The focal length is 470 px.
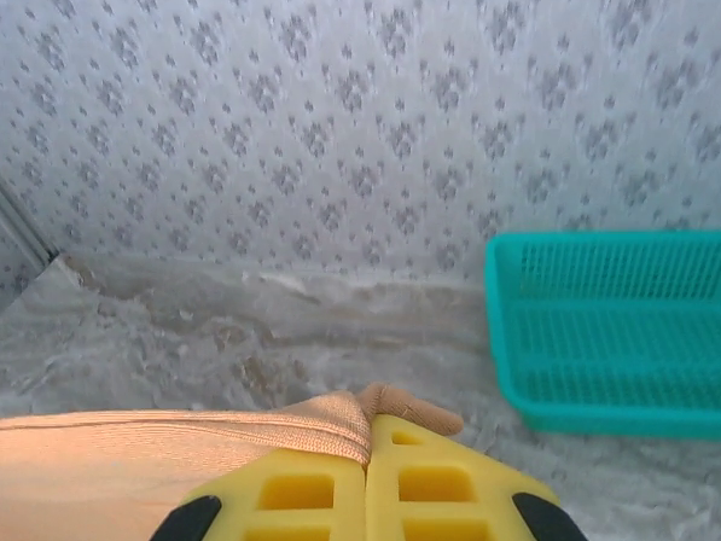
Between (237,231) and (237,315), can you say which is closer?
(237,315)

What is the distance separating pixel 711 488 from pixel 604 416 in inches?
6.23

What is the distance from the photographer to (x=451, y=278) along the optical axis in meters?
0.73

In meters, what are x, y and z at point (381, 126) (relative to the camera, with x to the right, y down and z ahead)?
(0.026, -0.181, 0.588)

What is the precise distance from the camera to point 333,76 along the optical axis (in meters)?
0.56

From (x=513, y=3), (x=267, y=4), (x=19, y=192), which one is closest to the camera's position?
(x=513, y=3)

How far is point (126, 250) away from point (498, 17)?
73.6 centimetres

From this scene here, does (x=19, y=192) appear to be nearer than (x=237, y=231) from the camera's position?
No

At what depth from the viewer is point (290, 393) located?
2.006 ft

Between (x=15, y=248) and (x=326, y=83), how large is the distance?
2.306ft

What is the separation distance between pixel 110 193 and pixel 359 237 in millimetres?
425

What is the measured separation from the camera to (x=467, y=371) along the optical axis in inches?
23.81

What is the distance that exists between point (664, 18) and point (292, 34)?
380mm

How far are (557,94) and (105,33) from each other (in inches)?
21.67

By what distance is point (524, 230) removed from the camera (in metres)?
0.65

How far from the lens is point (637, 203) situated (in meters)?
0.58

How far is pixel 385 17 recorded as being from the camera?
19.61 inches

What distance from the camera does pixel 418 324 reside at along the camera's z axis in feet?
2.19

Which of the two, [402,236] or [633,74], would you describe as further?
[402,236]

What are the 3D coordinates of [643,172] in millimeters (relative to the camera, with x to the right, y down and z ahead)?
(336, -117, 555)

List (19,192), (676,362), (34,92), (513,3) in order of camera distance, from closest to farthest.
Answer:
(513,3), (676,362), (34,92), (19,192)

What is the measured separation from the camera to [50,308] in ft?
2.56

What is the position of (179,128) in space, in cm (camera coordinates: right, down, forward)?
(-25.4, -19.9, 65.6)
